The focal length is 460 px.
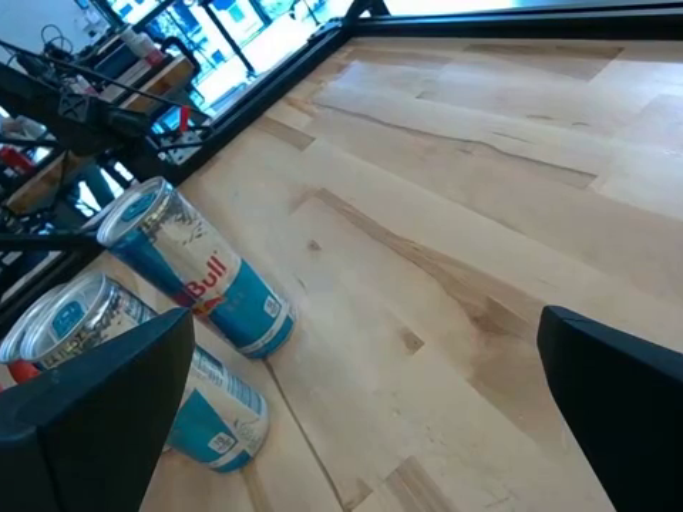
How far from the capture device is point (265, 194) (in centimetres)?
51.5

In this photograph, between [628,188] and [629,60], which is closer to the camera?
[628,188]

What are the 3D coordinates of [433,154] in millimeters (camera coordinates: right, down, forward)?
(77, -86, 395)

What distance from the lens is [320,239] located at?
0.396 meters

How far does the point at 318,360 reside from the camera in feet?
0.993

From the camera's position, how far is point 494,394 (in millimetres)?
227

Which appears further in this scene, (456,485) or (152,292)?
(152,292)

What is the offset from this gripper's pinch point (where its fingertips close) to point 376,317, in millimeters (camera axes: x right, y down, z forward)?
(15, 21, 192)

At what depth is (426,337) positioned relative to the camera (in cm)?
27.0

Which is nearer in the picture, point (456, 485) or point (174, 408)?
point (174, 408)

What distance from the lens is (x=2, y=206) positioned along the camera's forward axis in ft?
5.338

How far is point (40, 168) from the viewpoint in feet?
5.550

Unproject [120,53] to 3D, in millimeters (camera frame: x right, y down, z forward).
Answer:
(-1008, -924, 2081)

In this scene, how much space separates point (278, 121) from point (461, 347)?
49.4 cm

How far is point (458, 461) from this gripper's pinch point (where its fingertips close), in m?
0.138

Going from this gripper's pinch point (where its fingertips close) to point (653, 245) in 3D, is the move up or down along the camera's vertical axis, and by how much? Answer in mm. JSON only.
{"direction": "up", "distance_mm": 24}

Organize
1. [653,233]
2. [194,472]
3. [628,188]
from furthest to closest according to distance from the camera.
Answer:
1. [194,472]
2. [628,188]
3. [653,233]

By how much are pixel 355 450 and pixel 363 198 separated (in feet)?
0.723

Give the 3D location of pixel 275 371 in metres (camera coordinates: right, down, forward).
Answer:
(-0.045, 0.079, 0.316)

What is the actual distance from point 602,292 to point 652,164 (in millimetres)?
93

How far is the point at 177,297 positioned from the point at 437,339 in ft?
0.521

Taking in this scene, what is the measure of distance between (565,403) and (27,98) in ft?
2.121

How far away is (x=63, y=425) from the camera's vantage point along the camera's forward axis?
0.206 feet

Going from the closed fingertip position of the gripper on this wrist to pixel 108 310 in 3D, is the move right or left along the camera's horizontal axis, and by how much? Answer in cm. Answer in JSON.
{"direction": "left", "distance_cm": 11.4}

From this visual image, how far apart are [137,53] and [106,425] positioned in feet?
7.647

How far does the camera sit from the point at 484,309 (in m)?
0.263

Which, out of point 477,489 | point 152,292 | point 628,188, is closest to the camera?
point 477,489
